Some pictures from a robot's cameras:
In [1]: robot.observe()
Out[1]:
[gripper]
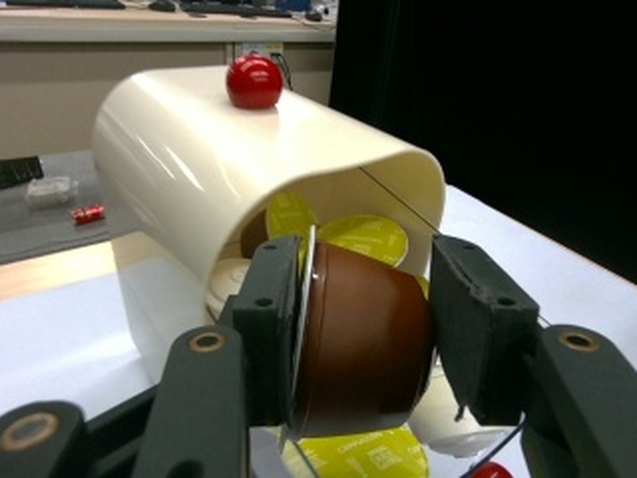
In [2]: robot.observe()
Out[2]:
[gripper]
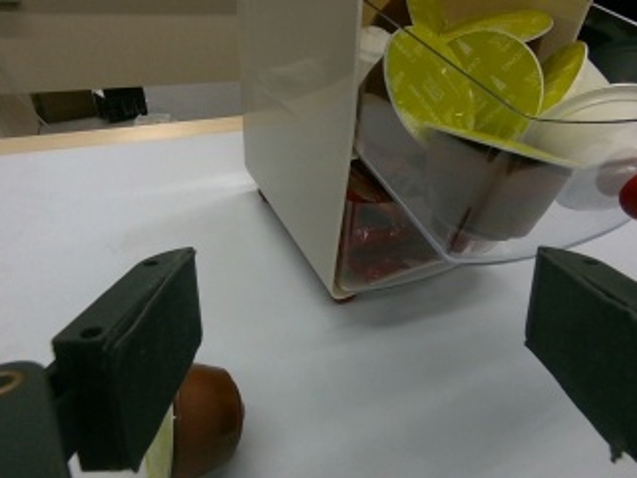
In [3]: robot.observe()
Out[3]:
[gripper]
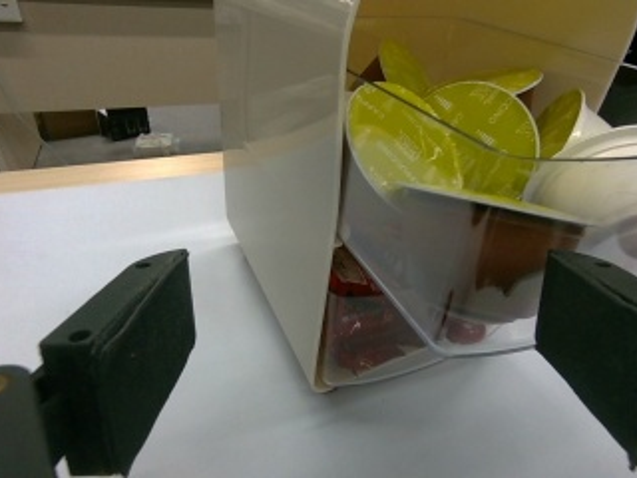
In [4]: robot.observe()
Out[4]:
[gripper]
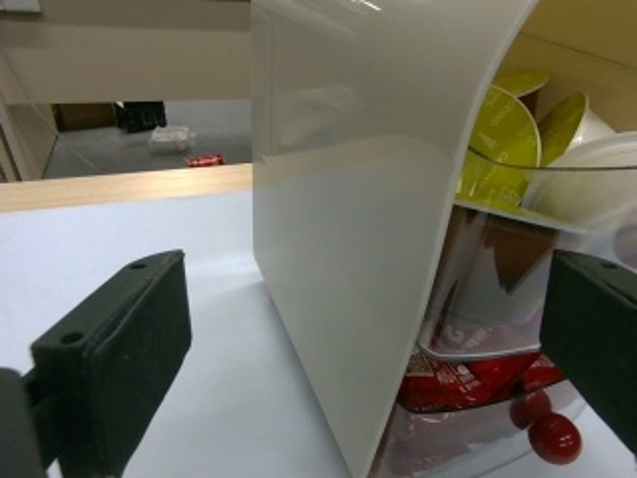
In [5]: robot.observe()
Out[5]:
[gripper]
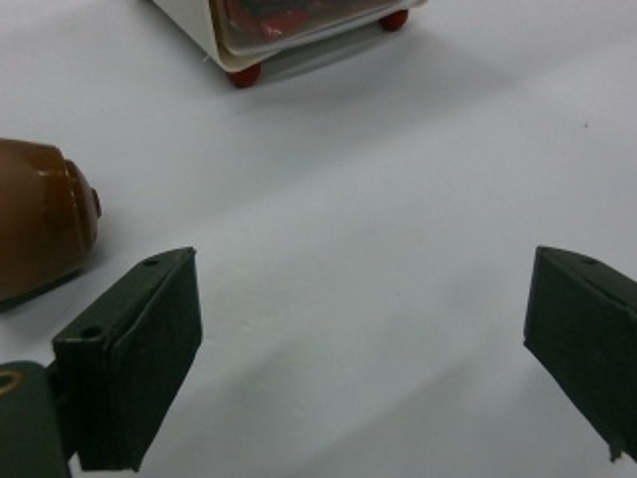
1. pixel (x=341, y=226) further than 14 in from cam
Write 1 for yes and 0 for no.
0
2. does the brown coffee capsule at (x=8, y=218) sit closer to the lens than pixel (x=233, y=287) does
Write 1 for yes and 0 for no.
1
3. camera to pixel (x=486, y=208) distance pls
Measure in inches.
6.2 in from the camera.
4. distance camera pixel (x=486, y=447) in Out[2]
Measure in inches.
Somewhere near 7.6 in.
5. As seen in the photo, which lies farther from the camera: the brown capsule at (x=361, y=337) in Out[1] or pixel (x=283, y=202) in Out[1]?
Pixel (x=283, y=202) in Out[1], by depth.
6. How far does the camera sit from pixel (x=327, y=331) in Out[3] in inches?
It's about 7.2 in away.
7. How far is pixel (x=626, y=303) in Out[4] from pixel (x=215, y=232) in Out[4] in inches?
11.5 in or so.
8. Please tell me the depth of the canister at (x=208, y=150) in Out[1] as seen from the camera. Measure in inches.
It's about 6.5 in away.
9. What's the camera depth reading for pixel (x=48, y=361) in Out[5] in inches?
4.7 in, roughly.
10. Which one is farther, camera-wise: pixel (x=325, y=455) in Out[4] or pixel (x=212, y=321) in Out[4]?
Pixel (x=212, y=321) in Out[4] is further.
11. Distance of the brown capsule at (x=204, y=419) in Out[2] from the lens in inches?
About 6.3 in.
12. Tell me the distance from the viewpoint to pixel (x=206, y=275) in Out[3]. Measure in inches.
About 11.6 in.
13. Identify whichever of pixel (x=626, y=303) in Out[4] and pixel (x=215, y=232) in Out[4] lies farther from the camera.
That would be pixel (x=215, y=232) in Out[4].
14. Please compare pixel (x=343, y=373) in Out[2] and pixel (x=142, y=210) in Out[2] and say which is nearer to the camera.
That's pixel (x=343, y=373) in Out[2].
